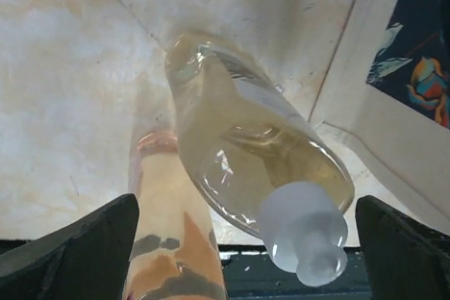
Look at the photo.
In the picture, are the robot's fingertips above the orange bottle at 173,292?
yep

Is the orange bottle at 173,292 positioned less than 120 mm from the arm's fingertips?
yep

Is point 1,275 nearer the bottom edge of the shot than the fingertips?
yep

